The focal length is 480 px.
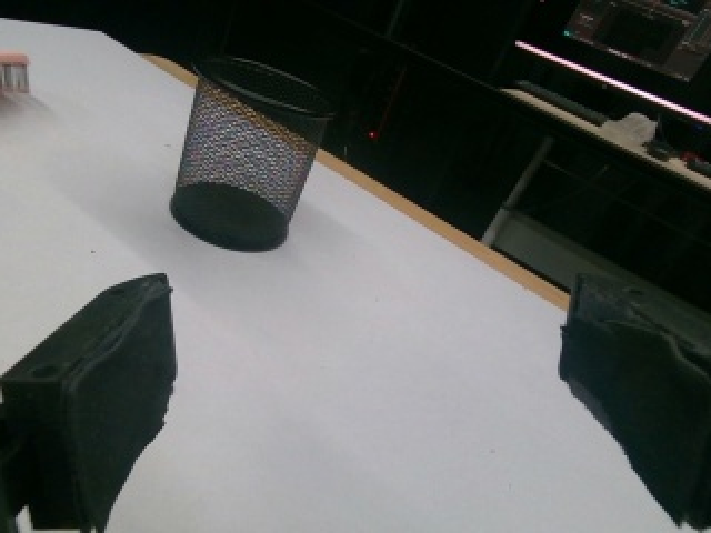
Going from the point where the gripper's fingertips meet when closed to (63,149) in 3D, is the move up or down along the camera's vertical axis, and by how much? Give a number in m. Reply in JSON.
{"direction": "up", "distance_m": 0.091}

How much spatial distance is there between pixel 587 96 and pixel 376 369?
5.053ft

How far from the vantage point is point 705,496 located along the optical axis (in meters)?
0.07

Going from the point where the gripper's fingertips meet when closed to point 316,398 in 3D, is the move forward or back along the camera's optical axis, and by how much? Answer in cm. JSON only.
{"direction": "forward", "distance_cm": 11.4}

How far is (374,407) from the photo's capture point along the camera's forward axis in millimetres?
238

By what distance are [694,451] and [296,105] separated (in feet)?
0.96

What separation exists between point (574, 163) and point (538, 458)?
1.61m

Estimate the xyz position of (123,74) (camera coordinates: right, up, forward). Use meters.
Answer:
(-0.251, 0.208, 0.504)

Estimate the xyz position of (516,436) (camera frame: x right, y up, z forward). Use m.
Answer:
(0.086, -0.091, 0.264)

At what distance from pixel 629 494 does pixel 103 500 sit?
11.02 inches

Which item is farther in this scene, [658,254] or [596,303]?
[658,254]

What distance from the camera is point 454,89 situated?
3.689 feet

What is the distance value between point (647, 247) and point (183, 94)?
5.242 ft

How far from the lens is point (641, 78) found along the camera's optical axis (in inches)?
56.62

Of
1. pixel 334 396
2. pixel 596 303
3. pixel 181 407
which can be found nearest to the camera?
pixel 596 303

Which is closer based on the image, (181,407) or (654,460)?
(654,460)

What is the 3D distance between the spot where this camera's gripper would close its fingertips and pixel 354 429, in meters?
0.13

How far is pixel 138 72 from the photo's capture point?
52.8 centimetres

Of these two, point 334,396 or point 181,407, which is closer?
point 181,407

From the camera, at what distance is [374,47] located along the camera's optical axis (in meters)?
1.18

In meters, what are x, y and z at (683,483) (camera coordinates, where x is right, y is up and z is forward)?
(0.046, -0.031, 0.070)

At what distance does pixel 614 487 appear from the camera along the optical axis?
0.856 feet

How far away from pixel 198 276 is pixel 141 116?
0.24 meters

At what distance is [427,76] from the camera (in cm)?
114.3

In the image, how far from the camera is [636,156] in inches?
39.86

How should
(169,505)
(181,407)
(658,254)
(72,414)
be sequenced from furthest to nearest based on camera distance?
(658,254) > (181,407) > (169,505) > (72,414)

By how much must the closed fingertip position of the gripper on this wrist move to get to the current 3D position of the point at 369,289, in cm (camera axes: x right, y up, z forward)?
(0.7, -0.7, 21.7)
